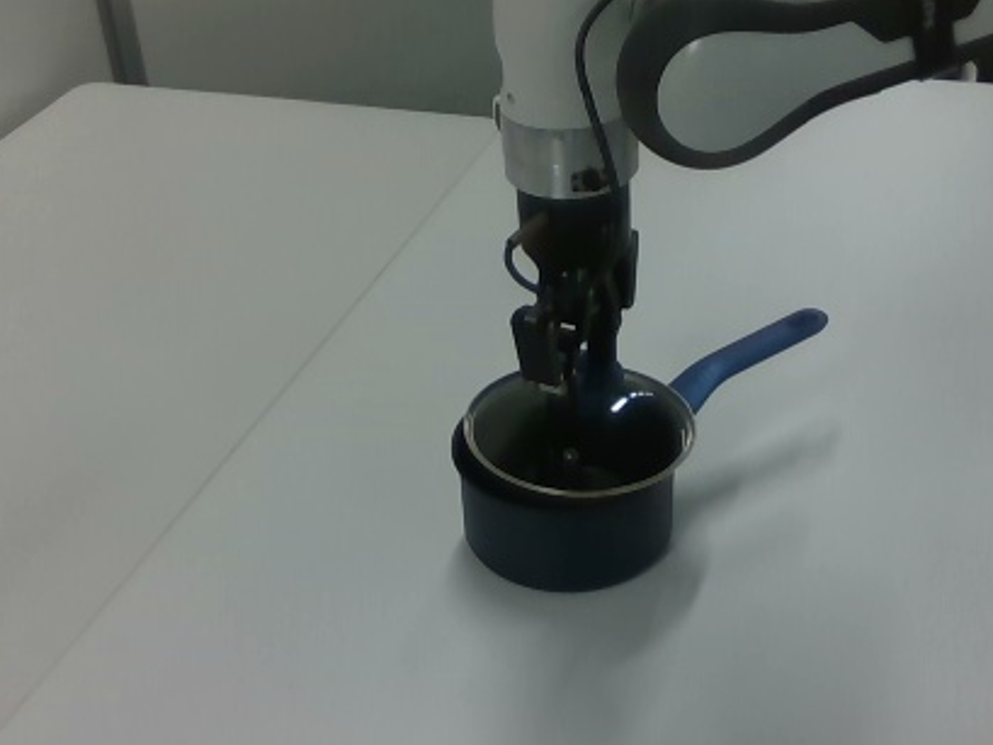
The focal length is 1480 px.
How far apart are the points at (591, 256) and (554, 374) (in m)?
0.09
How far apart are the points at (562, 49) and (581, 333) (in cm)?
20.6
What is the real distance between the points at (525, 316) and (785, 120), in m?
0.23
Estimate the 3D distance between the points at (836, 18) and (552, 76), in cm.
18.0
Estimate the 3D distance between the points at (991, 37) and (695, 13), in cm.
15.6
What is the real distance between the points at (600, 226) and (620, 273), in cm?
10.9
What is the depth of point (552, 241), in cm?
95.3
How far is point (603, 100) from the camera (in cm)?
89.0
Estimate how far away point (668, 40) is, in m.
0.78
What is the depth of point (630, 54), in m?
0.80
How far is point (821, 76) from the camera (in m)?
0.78
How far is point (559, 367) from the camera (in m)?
0.99
